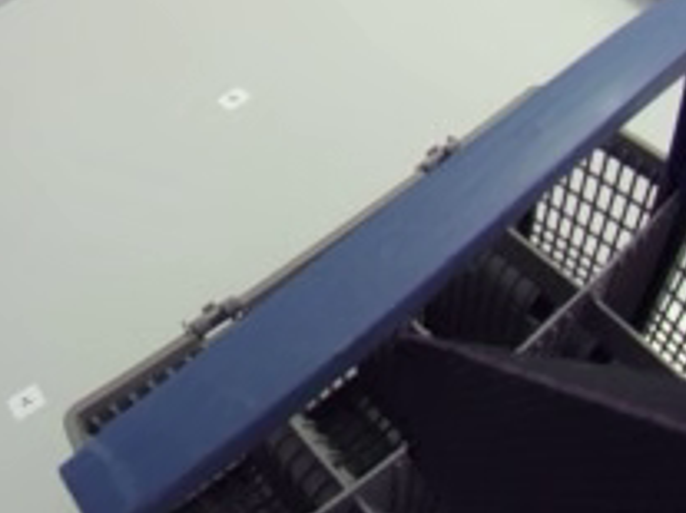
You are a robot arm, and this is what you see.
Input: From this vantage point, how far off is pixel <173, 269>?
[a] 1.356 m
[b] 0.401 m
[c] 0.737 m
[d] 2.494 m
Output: [b]
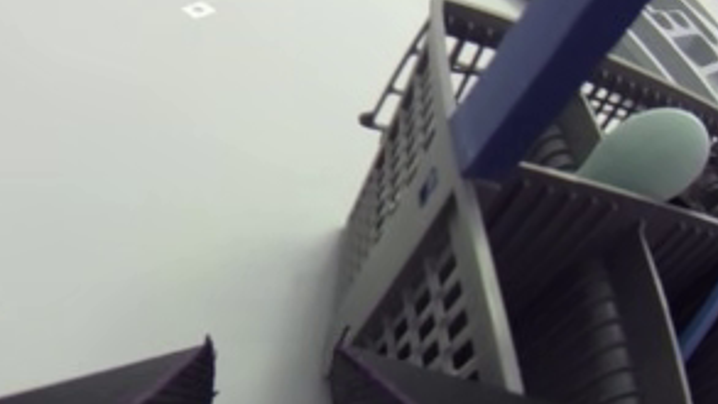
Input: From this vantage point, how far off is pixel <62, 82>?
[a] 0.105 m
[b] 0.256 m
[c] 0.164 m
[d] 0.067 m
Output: [b]
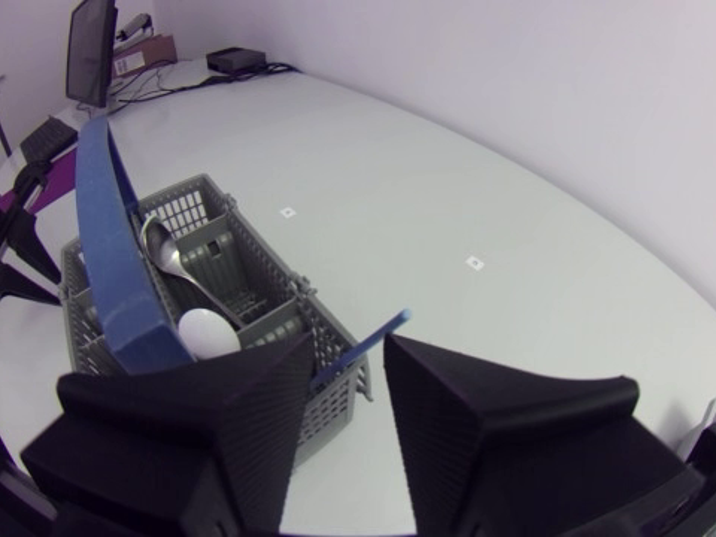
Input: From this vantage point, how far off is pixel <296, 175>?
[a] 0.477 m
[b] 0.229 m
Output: [a]
